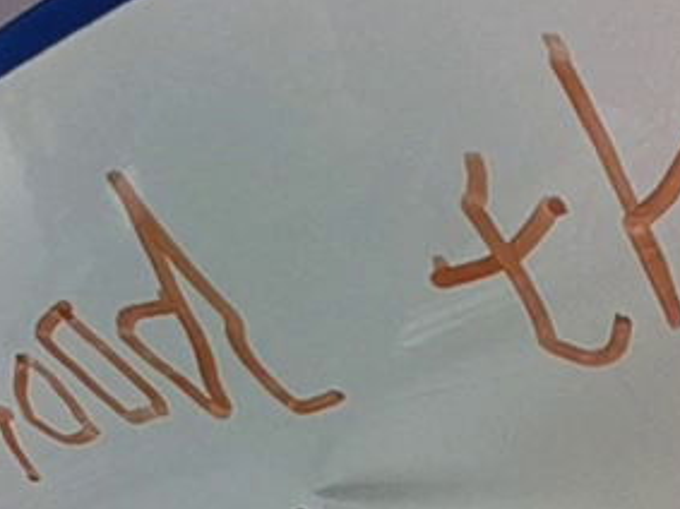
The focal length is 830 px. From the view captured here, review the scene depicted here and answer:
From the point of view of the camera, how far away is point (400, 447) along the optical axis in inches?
5.43

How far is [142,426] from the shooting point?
0.146 metres

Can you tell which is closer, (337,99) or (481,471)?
(337,99)

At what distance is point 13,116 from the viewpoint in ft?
0.362

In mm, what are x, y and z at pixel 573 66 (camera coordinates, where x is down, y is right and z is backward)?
(-23, 28, -95)

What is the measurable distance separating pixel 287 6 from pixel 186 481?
0.315 ft

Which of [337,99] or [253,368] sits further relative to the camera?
[253,368]

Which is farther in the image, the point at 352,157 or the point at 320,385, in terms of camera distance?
the point at 320,385

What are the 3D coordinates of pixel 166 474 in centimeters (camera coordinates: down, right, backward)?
(4.2, -3.3, -15.3)

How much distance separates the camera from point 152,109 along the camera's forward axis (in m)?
0.107

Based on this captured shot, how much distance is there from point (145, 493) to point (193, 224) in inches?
2.71

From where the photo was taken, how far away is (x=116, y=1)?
0.098 metres

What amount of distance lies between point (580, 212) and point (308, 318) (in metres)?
0.043

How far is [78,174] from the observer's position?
0.115 metres

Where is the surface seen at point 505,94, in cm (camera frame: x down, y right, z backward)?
(-2.0, 2.0, -9.9)

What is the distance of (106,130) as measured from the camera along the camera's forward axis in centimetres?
11.0

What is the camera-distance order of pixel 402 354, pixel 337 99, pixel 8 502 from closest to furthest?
pixel 337 99 → pixel 402 354 → pixel 8 502

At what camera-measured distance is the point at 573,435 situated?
0.130m

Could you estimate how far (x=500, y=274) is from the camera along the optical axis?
0.375 feet

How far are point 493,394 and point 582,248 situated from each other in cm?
3.1

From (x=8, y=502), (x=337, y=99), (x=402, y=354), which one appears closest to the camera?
(x=337, y=99)

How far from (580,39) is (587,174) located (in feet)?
0.060
